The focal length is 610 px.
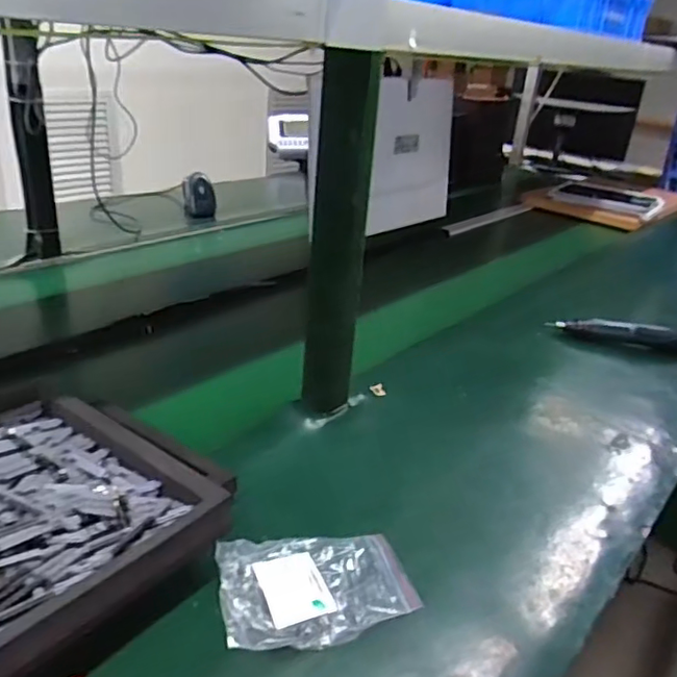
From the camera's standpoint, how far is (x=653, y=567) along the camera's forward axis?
4.928ft

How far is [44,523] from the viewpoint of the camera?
46.8 cm

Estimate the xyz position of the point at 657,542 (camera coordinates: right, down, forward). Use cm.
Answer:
(77.2, 49.3, 148.2)

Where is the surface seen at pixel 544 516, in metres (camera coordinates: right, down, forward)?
(0.215, 0.186, 0.641)

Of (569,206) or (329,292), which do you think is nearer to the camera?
(329,292)

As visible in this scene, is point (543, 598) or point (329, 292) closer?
point (543, 598)

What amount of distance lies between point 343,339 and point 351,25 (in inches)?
12.76

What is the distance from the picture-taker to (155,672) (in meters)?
0.433

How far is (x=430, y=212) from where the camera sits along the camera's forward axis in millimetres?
1212

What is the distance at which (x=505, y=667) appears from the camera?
1.561 ft

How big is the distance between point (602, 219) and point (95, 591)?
4.930 feet

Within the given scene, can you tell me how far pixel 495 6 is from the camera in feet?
3.572

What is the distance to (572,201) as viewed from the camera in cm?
161.4

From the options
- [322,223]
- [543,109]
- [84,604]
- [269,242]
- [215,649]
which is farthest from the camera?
[543,109]

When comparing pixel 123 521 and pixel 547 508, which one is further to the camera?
pixel 547 508

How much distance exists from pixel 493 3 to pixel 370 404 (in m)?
0.789

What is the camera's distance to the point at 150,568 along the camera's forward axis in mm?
442

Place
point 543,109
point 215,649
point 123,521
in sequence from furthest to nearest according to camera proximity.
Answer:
1. point 543,109
2. point 123,521
3. point 215,649

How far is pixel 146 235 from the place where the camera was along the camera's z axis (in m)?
1.540

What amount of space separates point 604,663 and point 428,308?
83.4cm

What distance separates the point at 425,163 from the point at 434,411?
575 millimetres

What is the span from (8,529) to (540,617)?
0.438 metres

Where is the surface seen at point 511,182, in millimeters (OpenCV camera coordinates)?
(654, -587, 2308)
